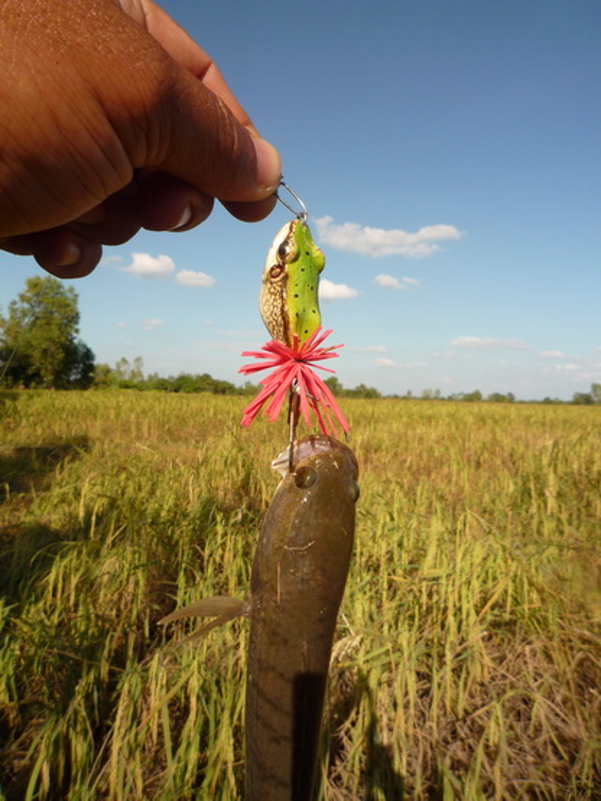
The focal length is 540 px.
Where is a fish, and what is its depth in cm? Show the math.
Location: (293, 614)
Edges: (267, 798), (317, 435)
Span in pixels = sqrt((317 - 267)^2 + (798 - 435)^2) = 366 px
Actual span ≈ 13.8 cm
Depth = focal length * actual span / span in pixels = 540 * 13.8 / 366 = 20.4 cm
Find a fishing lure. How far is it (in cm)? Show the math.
Location: (295, 332)
Edges: (283, 182), (292, 442)
Span in pixels = sqrt((292 - 283)^2 + (442 - 182)^2) = 260 px
Actual span ≈ 9.4 cm
Depth = focal length * actual span / span in pixels = 540 * 9.4 / 260 = 19.5 cm
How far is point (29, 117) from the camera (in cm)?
18.7
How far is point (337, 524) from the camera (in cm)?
20.3
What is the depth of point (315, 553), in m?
0.201
